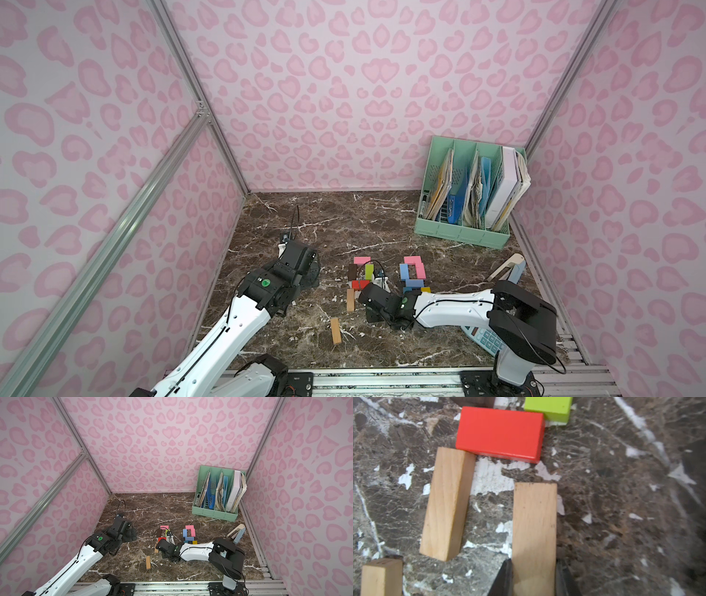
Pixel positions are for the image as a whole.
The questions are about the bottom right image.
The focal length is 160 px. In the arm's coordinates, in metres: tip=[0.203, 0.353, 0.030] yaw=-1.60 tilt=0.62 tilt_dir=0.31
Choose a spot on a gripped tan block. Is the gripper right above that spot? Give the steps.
Gripped tan block: pixel (534, 523)
Spot straight below the gripper: (533, 569)
Error right in the picture ≈ 0.003 m
Error up in the picture ≈ 0.026 m
Picture right, in the arm's axes = (cos(yaw), sin(yaw)) = (cos(-1.60), sin(-1.60)) = (-0.029, -1.000)
Picture up, in the arm's axes = (-sin(yaw), cos(yaw)) = (1.000, -0.029)
Move = error right × picture right + error up × picture up = 0.003 × (-0.029, -1.000) + 0.026 × (1.000, -0.029) = (0.026, -0.004) m
New position = tip + move = (0.203, 0.353) + (0.026, -0.004) = (0.229, 0.349) m
Distance to move = √(0.026² + (-0.004)²) = 0.026 m
Lined up (within 0.02 m)? 0.026 ≥ 0.02, so no
